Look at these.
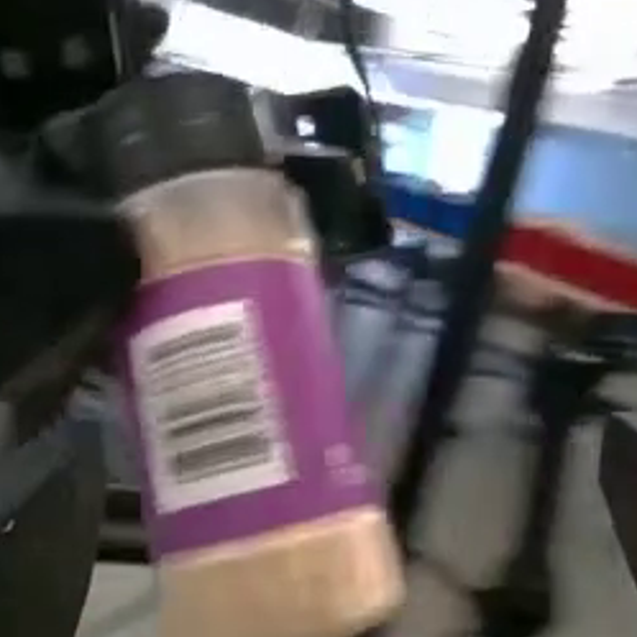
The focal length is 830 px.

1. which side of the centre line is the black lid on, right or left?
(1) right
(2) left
2
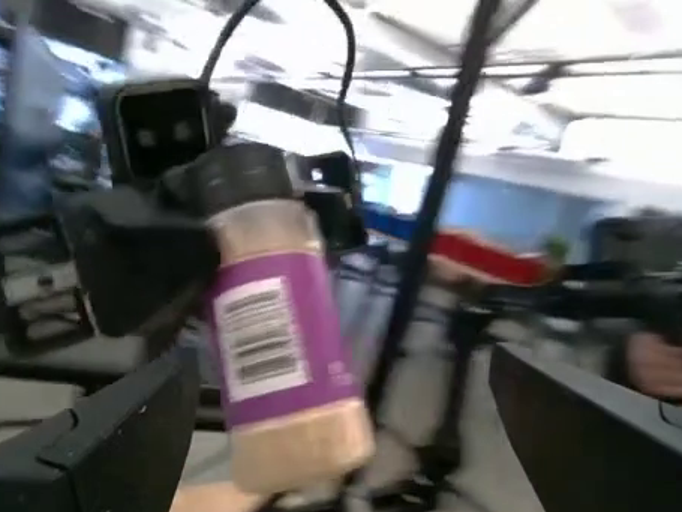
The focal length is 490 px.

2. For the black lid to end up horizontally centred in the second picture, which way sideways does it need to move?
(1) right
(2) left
1
